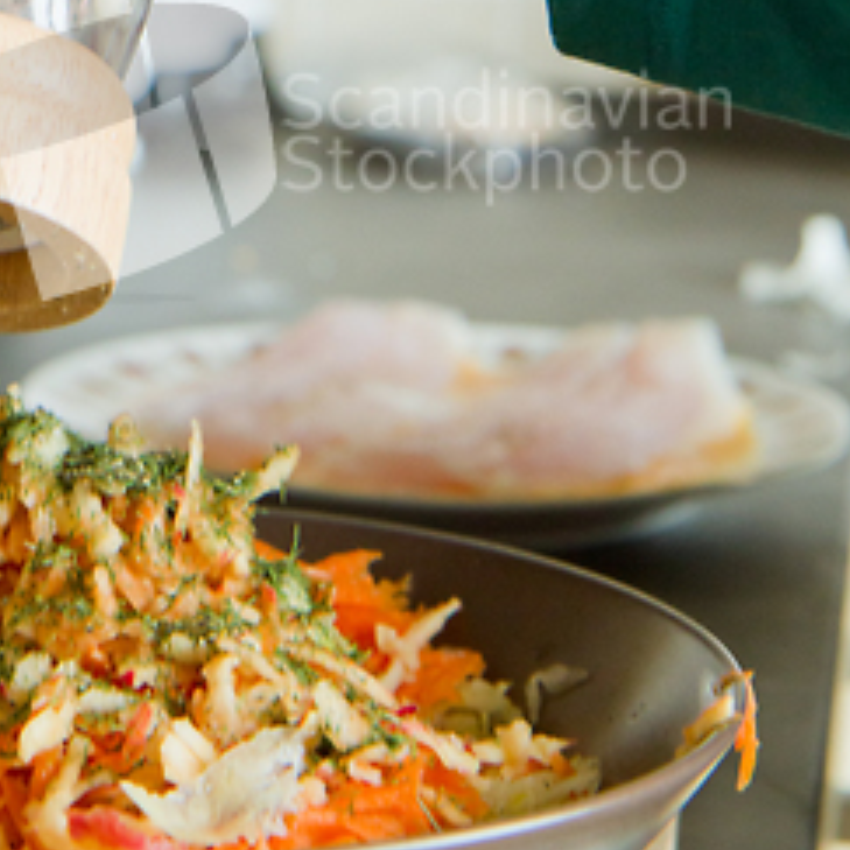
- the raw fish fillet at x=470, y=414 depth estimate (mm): 785
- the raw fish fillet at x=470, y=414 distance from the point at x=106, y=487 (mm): 315
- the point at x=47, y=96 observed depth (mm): 445
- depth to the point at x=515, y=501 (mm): 675
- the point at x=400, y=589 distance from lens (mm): 543
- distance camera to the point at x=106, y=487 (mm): 485
